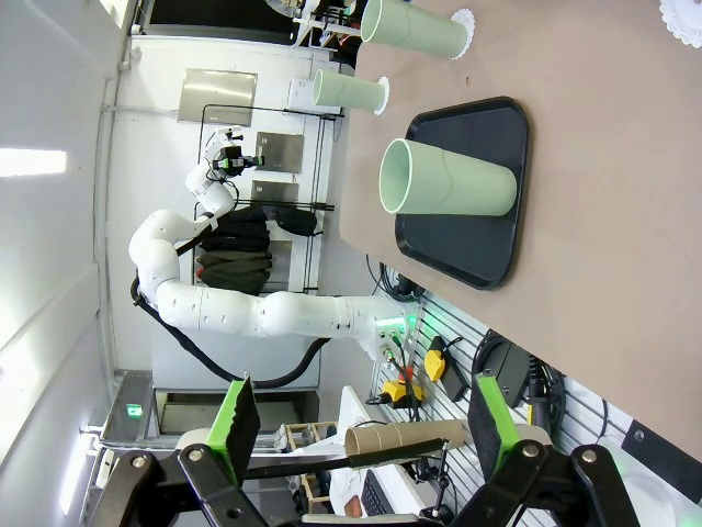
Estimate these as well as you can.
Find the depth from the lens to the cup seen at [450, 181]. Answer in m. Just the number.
0.430
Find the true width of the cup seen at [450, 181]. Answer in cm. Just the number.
7.4
